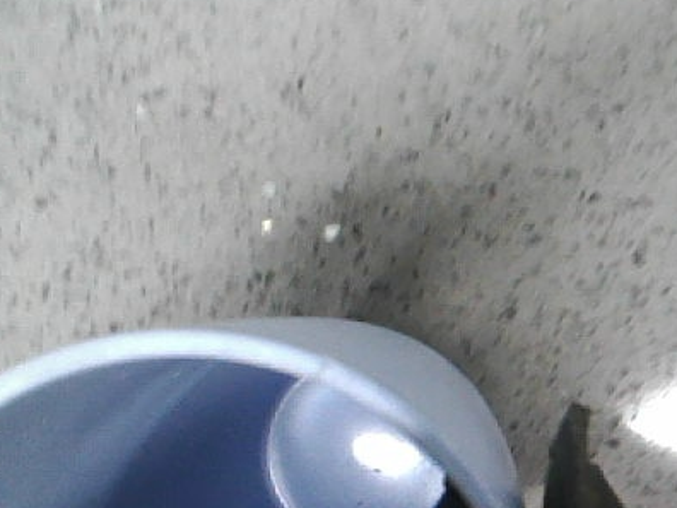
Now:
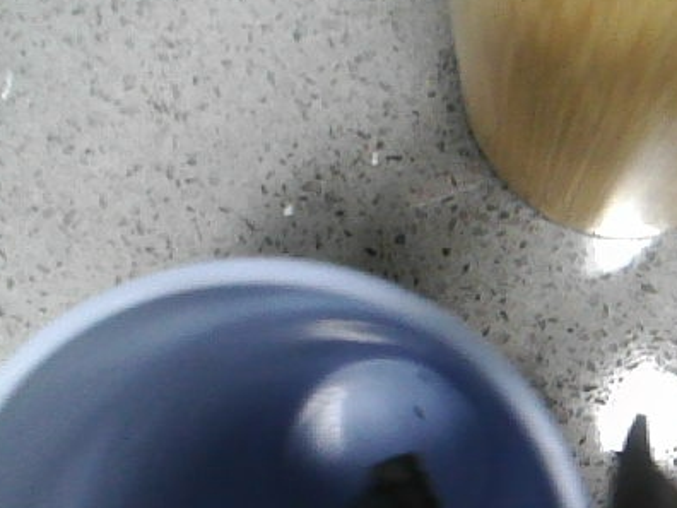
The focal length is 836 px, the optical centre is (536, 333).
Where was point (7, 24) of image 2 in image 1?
out of view
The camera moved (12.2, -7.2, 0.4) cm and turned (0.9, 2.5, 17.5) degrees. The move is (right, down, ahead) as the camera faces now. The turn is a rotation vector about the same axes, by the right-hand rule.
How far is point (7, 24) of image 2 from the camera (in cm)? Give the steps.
Match in image 1: out of view, so can't triangulate
Estimated depth ≈ 20.2 cm
